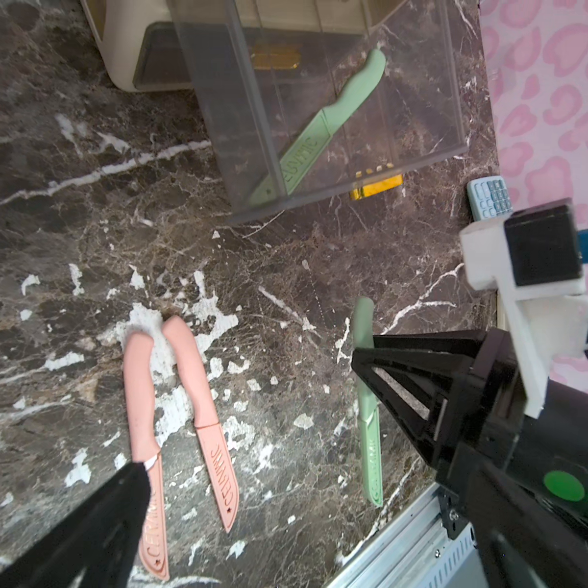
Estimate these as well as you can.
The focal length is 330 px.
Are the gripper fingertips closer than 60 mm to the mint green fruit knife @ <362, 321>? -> no
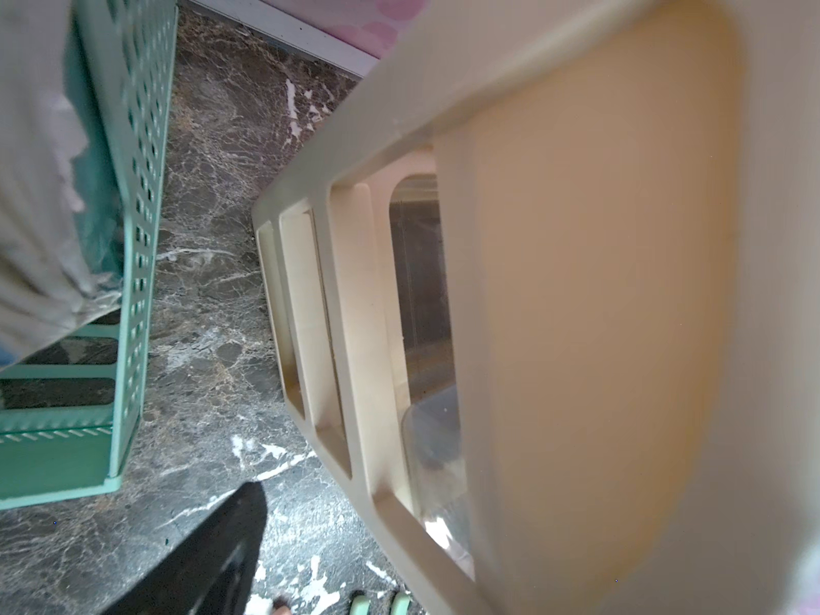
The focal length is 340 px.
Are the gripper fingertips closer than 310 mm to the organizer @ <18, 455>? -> yes
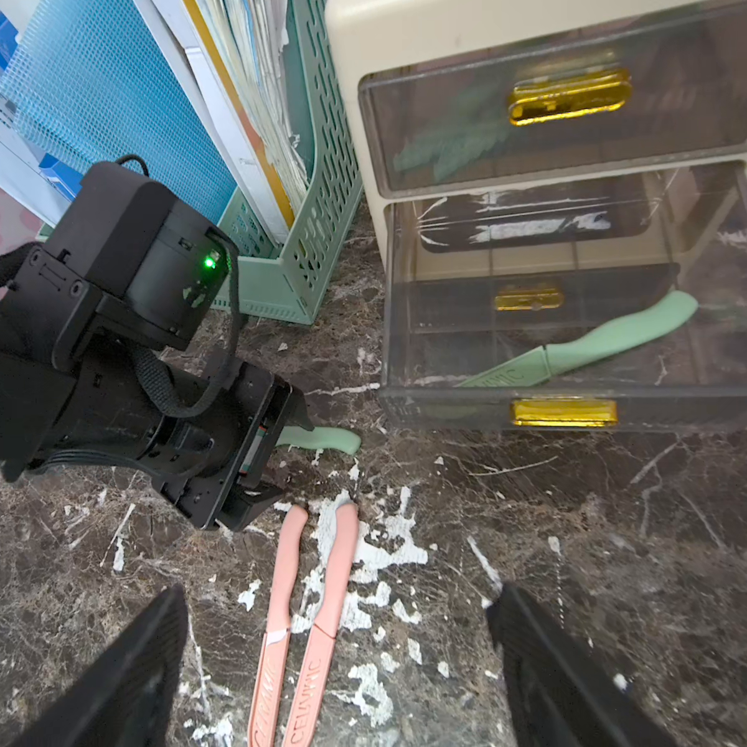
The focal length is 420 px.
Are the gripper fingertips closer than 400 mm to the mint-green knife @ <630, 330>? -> yes
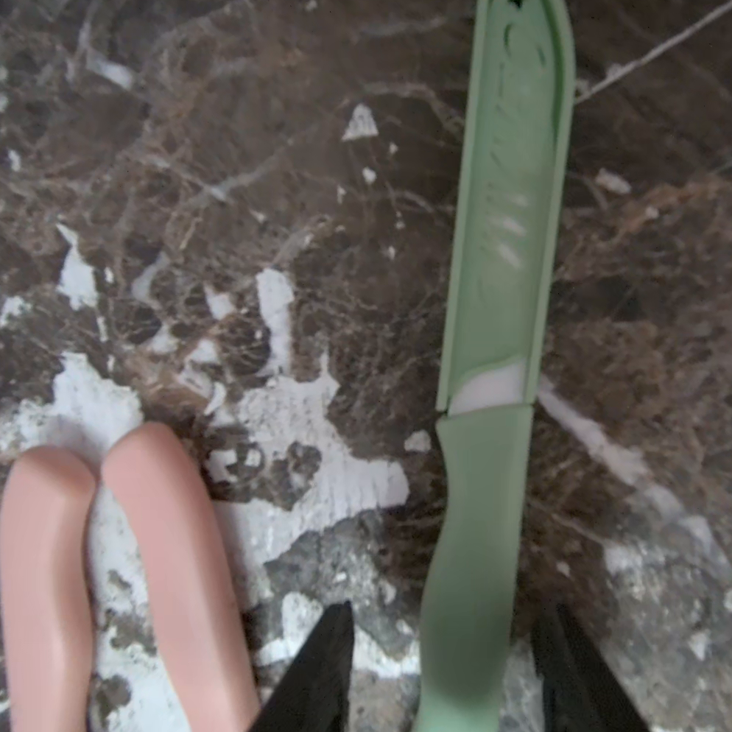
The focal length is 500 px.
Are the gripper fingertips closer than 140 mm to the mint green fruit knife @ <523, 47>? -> yes
